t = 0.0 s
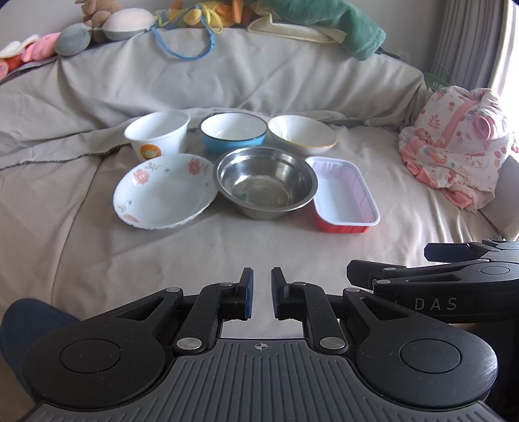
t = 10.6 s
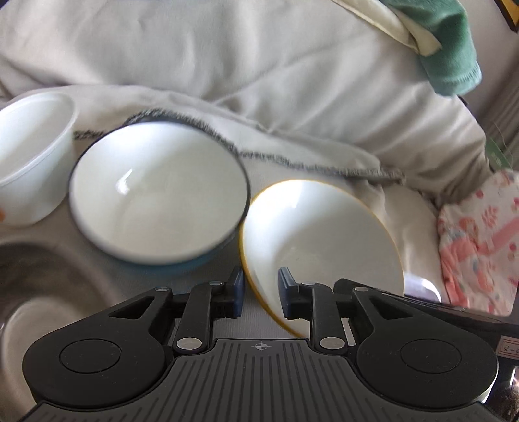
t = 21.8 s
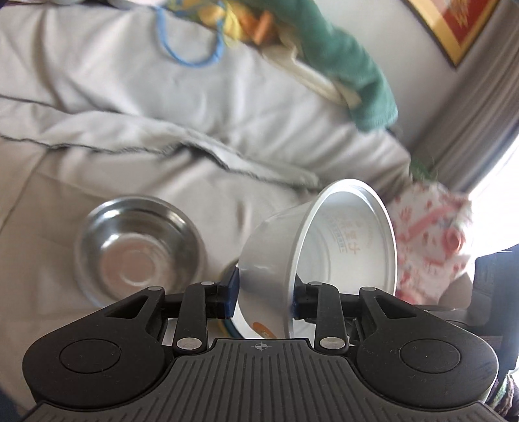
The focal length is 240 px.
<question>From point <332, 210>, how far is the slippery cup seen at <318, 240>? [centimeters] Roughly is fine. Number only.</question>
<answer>3</answer>
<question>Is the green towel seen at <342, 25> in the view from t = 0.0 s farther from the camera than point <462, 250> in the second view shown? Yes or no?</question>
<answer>Yes.</answer>
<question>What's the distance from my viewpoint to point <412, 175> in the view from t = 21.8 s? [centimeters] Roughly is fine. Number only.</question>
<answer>85</answer>
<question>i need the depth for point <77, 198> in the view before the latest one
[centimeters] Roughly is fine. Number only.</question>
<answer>13</answer>
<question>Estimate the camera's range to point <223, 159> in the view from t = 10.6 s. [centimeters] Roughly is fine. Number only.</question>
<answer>21</answer>
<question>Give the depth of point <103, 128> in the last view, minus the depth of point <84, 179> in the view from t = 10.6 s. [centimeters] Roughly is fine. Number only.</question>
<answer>28</answer>
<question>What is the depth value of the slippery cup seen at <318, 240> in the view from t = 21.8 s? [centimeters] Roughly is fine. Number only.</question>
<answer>20</answer>
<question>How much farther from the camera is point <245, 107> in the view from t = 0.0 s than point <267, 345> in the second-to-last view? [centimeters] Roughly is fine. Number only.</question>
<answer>63</answer>
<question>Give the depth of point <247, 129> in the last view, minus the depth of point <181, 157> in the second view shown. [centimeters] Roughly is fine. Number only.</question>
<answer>40</answer>
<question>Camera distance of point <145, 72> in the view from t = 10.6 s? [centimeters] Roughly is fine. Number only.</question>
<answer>29</answer>
